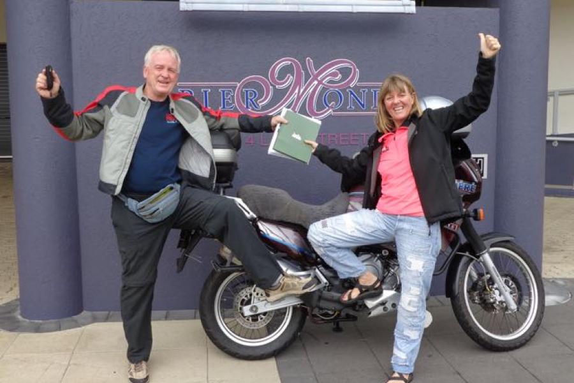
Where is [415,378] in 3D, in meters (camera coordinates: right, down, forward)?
(0.77, 1.11, 3.91)

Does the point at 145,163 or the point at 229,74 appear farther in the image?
the point at 229,74

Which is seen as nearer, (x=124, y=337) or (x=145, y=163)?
(x=145, y=163)

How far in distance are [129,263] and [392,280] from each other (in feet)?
5.21

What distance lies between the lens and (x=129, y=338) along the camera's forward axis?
12.8 ft

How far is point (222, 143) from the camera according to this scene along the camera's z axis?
3916 millimetres

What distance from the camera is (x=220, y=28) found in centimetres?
479

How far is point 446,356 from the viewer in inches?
165

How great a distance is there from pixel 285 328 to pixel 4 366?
1.76m

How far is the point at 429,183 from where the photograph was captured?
144 inches

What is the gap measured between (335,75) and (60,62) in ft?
6.49

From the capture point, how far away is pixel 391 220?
3.79 metres

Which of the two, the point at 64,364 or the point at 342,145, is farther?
the point at 342,145

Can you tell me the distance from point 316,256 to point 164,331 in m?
1.31

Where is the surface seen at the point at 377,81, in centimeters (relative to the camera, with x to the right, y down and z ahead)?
(69, -84, 499)

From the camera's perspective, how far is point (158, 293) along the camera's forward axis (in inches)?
195

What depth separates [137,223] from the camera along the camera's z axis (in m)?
3.77

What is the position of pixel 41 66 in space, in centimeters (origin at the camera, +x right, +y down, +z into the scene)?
(-169, -86, 450)

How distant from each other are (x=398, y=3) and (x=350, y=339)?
8.03 feet

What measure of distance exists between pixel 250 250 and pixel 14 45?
88.5 inches

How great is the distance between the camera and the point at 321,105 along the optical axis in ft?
16.3
